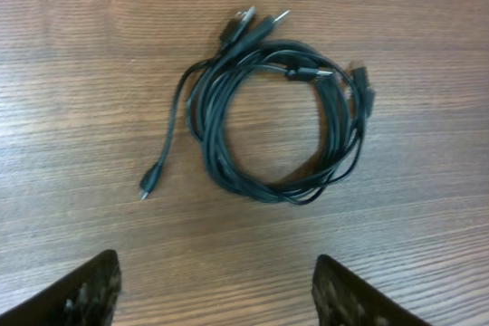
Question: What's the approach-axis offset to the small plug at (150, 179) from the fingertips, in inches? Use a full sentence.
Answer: In the gripper's forward direction, the gap from the tips to the small plug at (150, 179) measures 4 inches.

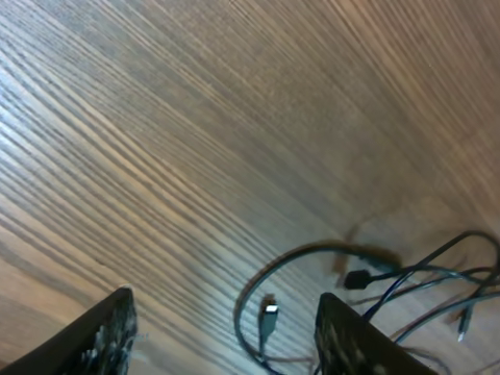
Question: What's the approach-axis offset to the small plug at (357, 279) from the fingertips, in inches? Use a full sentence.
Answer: In the gripper's forward direction, the gap from the tips to the small plug at (357, 279) measures 5 inches.

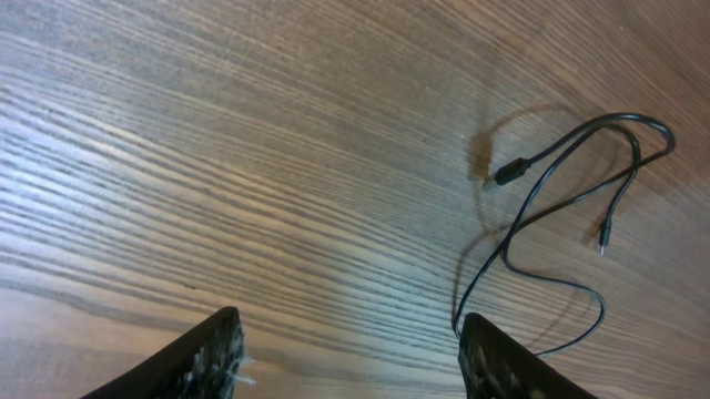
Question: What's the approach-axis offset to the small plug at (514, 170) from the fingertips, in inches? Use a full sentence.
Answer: In the gripper's forward direction, the gap from the tips to the small plug at (514, 170) measures 5 inches.

